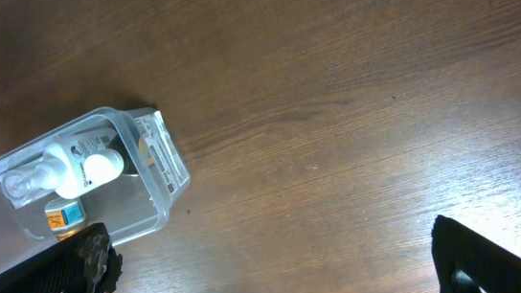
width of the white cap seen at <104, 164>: 3.6 cm
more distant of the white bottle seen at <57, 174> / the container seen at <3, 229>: the container
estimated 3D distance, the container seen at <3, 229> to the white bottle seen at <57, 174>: 28.7 cm
